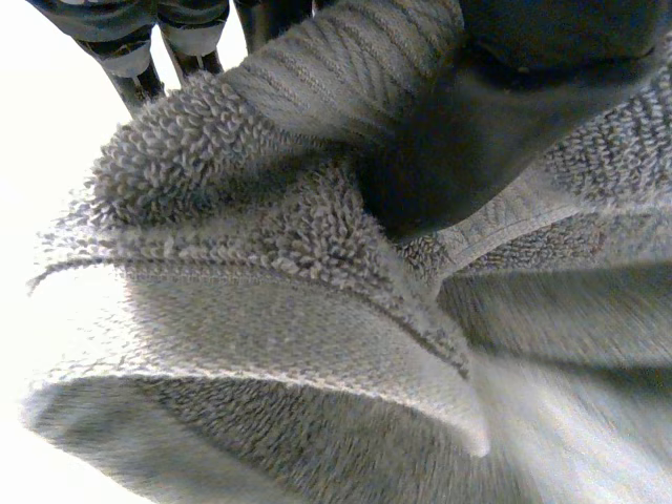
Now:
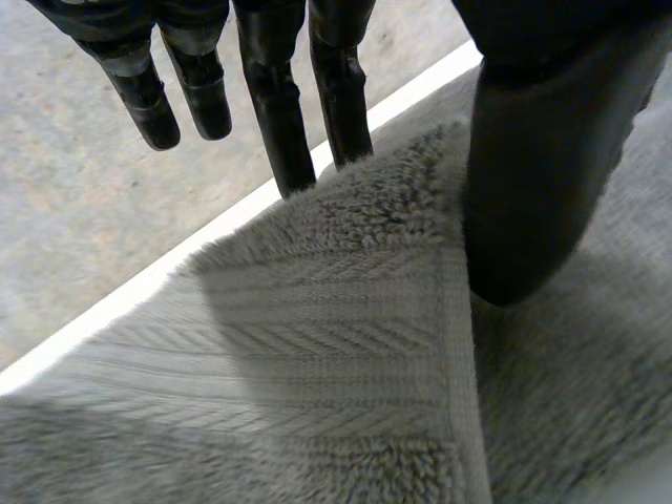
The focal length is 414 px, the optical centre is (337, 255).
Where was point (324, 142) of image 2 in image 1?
hidden
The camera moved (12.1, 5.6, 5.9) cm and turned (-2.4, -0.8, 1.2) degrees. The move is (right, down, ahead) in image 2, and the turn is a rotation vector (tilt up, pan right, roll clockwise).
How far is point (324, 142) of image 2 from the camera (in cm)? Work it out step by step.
In image 1: hidden, so can't triangulate
Depth by eye ~ 62.0 cm
